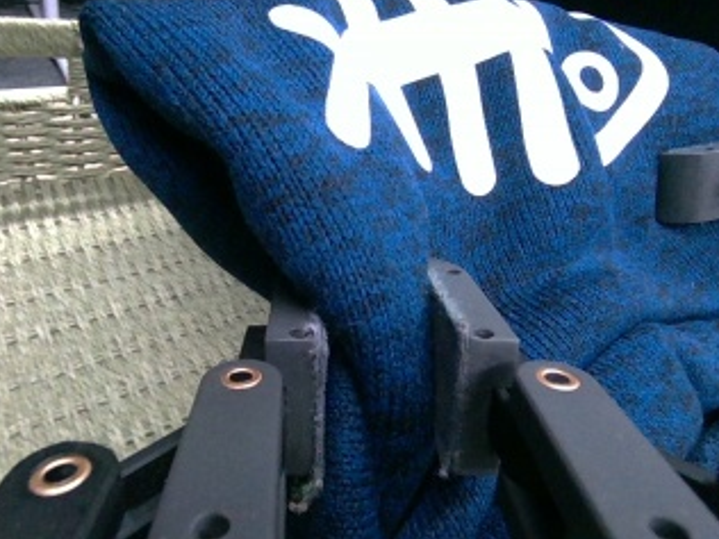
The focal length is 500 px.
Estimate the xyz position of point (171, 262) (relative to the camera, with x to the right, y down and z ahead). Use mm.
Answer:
(-125, -5, 321)

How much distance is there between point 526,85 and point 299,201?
8.1 centimetres

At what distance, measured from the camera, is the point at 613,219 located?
0.148m

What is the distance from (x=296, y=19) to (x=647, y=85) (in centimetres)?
12.8

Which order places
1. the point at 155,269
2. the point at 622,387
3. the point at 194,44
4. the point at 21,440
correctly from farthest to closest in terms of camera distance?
the point at 155,269 → the point at 21,440 → the point at 622,387 → the point at 194,44

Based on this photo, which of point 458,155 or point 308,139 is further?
point 458,155

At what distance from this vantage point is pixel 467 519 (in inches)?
3.55

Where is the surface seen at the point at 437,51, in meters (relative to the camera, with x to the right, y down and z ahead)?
(0.019, -0.053, 0.121)

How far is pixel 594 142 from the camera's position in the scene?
14.0 cm

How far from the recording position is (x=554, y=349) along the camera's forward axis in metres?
0.113

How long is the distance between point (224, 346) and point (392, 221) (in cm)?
23.6

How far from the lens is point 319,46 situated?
9.4cm

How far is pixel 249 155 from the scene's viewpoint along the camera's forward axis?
80mm

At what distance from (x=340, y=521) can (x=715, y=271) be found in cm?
15.5

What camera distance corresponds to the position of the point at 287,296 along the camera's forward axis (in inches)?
3.53

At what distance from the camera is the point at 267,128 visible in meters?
0.081

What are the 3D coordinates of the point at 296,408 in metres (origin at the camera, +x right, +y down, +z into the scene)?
(-0.010, 0.022, 0.079)

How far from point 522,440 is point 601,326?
6.5 centimetres

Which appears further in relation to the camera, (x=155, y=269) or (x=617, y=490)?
(x=155, y=269)

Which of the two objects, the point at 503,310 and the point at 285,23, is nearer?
the point at 285,23

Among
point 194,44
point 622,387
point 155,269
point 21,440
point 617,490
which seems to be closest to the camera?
point 617,490

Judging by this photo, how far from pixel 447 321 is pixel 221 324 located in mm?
249

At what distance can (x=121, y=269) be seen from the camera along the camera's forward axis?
0.997ft
